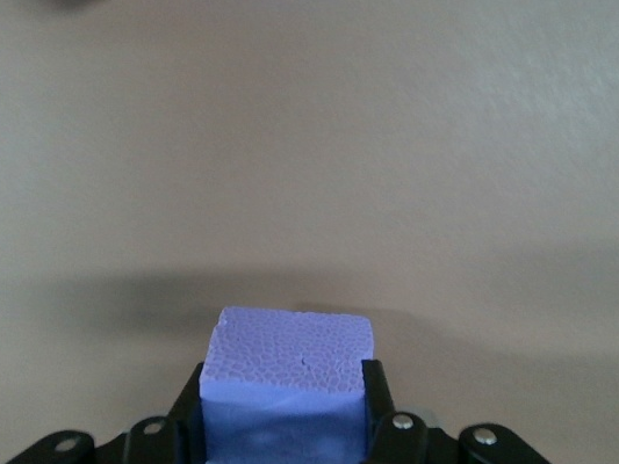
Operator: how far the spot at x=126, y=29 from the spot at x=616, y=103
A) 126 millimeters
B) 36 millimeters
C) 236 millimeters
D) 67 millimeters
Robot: C)
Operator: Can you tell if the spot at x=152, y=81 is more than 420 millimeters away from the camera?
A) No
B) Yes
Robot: A)
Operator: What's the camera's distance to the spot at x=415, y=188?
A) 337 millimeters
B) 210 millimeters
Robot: B)
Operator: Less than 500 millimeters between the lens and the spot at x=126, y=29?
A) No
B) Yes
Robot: B)
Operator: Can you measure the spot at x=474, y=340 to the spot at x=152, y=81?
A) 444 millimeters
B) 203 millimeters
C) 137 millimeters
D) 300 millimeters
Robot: B)
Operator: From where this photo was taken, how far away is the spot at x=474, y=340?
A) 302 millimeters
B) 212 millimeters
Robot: B)
